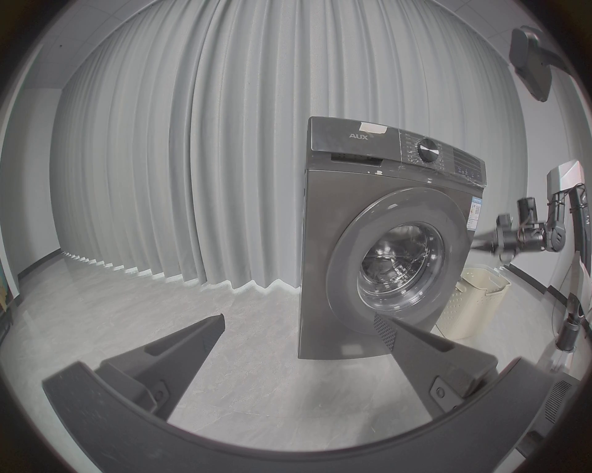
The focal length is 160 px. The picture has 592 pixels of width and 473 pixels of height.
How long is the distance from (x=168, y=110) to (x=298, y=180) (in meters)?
0.930

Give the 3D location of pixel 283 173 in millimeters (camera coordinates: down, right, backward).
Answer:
(-339, -63, -838)

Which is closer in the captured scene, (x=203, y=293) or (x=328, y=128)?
(x=328, y=128)

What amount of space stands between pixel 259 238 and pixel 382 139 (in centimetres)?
78.2

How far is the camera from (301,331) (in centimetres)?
50.5

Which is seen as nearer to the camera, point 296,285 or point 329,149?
point 329,149

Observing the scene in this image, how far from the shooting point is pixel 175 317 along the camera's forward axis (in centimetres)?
72.2

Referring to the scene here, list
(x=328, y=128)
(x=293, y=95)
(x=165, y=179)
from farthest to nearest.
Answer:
1. (x=165, y=179)
2. (x=293, y=95)
3. (x=328, y=128)

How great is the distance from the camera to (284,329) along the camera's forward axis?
29.22 inches

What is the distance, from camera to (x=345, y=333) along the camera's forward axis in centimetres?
50.0

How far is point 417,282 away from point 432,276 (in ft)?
0.228

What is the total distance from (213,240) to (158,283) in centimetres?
63.3

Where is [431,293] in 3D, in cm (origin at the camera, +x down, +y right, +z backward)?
(20.2, 48.3, -44.3)

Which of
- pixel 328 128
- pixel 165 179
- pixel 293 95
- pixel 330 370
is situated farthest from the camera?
pixel 165 179

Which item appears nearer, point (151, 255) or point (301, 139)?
point (301, 139)

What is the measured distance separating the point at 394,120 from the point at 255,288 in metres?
1.364

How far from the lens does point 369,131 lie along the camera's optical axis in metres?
0.302

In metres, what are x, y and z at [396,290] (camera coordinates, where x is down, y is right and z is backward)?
(0.205, 0.381, -0.525)

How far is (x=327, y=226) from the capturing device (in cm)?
38.0

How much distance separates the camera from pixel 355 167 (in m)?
0.329

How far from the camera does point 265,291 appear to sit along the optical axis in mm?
1026

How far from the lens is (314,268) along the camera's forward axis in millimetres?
417

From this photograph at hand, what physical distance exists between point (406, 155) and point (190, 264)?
1.277 meters
